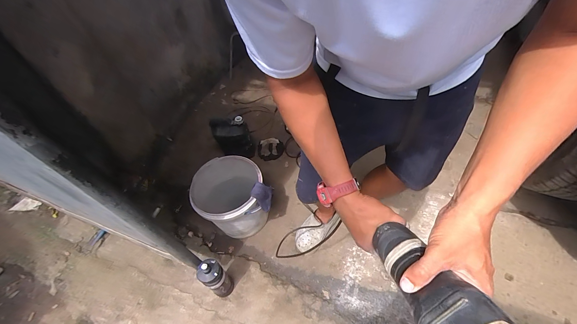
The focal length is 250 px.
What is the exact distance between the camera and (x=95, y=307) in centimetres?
100.6

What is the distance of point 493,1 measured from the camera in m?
0.232

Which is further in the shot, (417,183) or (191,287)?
(191,287)

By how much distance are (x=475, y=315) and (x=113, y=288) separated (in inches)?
50.74

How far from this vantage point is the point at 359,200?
1.383ft

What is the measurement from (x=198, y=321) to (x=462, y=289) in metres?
1.014

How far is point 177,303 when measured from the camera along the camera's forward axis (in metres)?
1.009

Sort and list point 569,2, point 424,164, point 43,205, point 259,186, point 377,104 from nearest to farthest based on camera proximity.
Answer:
point 569,2
point 377,104
point 424,164
point 259,186
point 43,205

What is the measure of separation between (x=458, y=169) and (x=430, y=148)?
79.0 centimetres

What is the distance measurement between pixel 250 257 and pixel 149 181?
2.461ft

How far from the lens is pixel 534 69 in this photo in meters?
0.277

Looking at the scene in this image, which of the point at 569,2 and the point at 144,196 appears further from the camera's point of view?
the point at 144,196

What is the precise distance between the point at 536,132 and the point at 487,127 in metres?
0.051

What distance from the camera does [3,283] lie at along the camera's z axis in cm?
112.2

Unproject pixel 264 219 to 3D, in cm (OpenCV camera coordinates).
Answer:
(-11.4, 27.7, 117.9)

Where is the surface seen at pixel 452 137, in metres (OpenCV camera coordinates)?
(0.408, -0.061, 0.609)

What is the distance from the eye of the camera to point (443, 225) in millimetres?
303

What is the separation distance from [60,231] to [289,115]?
1.507m

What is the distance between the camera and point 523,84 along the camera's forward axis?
0.933 feet

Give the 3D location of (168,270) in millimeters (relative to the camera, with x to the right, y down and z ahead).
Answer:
(-537, 487, 1104)

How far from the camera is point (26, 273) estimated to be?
114.6 cm

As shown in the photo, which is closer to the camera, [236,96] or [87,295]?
[87,295]

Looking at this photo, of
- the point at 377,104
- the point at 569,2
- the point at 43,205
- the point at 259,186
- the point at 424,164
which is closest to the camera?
the point at 569,2
